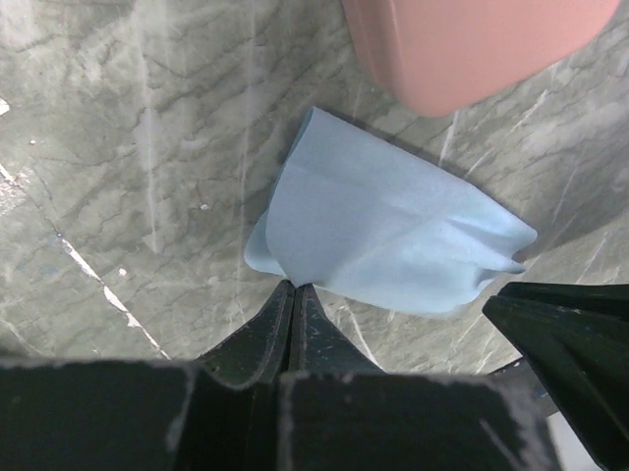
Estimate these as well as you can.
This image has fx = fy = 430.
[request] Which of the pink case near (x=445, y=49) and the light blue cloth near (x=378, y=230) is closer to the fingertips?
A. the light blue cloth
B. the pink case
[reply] A.
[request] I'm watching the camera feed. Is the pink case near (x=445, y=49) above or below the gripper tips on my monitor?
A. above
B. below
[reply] A.
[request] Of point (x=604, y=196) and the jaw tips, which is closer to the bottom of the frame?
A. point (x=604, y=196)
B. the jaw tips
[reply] B.
